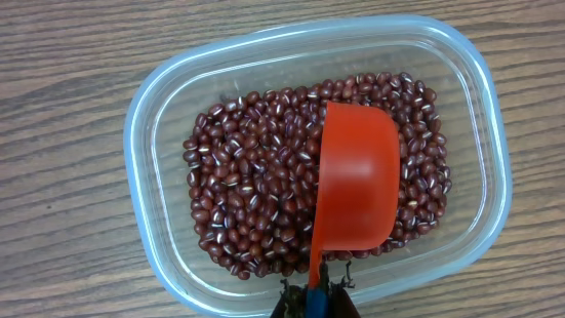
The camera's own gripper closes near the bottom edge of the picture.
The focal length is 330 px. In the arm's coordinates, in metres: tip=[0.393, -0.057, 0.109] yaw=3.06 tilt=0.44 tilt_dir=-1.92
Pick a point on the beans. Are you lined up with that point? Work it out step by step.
Beans: at (246, 195)
Going straight down, the gripper lands at: (309, 255)
Error right in the image: about -0.030 m
Error up in the image: about 0.029 m
Image right, in the arm's axes = (cos(yaw), sin(yaw)) = (cos(3.06), sin(3.06)) = (-0.997, 0.082)
Image up, in the arm's axes = (-sin(yaw), cos(yaw)) = (-0.082, -0.997)
Move = error right * image right + error up * image up = -0.030 * (-0.997, 0.082) + 0.029 * (-0.082, -0.997) = (0.028, -0.031) m
Target = tip + move = (0.393, -0.057) + (0.028, -0.031) = (0.421, -0.088) m
Length of the move = sqrt(0.028^2 + (-0.031)^2) = 0.042 m
Lined up (within 0.02 m)? 0.042 >= 0.02, so no
